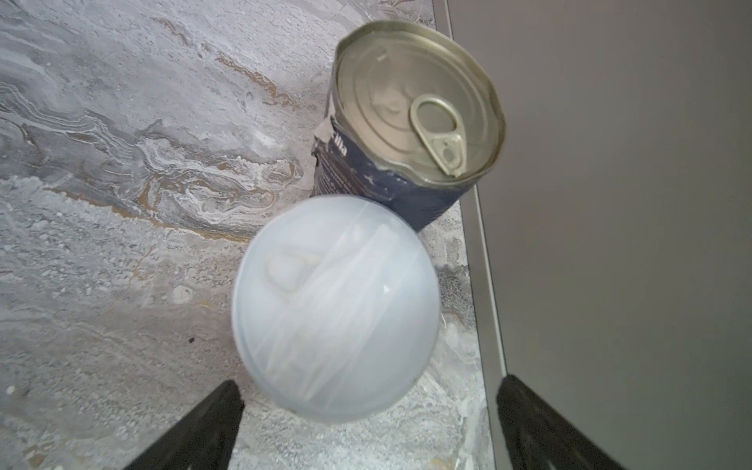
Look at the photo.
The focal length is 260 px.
Locate a pale-lidded tin and estimate the distance from the camera (millimeters). (335, 309), 90 mm
Give a pixel on a dark-blue tin, and its distance along the optical axis in millimeters. (415, 102), 102 mm
